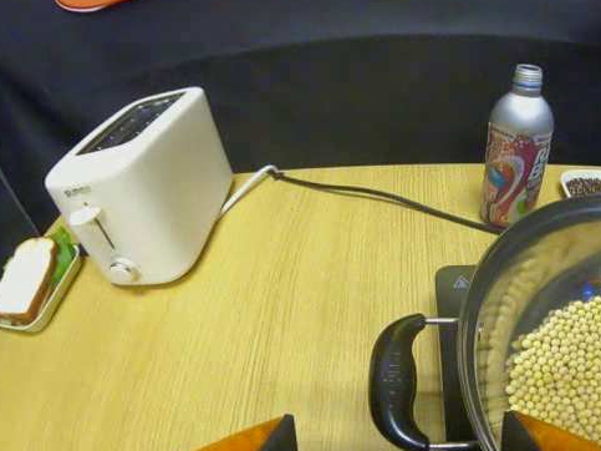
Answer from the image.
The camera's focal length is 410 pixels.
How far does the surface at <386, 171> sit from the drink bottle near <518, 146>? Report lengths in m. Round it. 0.22 m
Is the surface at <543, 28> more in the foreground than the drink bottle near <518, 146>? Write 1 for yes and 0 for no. 0
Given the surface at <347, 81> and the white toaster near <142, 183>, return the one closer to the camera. The white toaster near <142, 183>
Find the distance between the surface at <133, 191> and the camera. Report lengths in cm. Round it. 35 cm
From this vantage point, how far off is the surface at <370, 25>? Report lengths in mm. 534 mm
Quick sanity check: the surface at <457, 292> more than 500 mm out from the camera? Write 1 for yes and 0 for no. 0
